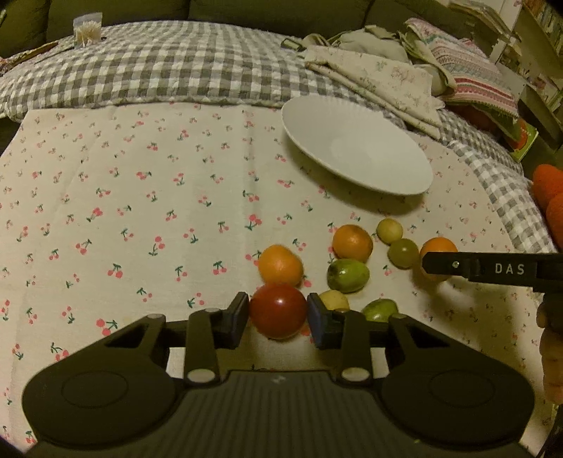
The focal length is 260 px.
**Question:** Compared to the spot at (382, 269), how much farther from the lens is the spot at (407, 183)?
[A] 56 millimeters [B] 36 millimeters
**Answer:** A

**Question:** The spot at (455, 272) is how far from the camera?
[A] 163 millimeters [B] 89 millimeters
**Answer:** A

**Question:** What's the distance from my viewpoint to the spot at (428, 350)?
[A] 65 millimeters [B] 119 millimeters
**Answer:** A

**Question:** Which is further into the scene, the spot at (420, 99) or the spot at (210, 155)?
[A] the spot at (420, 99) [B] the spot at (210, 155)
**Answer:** A

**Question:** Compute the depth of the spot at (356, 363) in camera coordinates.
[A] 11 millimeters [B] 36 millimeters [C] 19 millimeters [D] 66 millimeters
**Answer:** D

